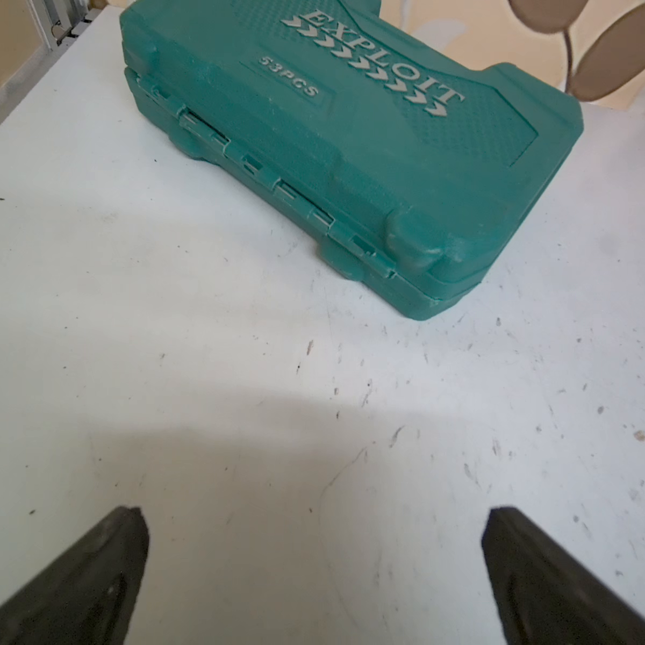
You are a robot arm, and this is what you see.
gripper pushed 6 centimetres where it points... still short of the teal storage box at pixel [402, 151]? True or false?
True
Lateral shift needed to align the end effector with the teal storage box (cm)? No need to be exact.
4 centimetres to the right
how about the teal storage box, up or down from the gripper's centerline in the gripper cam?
Up
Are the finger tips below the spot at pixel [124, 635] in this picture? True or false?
False
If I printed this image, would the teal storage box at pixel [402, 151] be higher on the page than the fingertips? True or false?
True
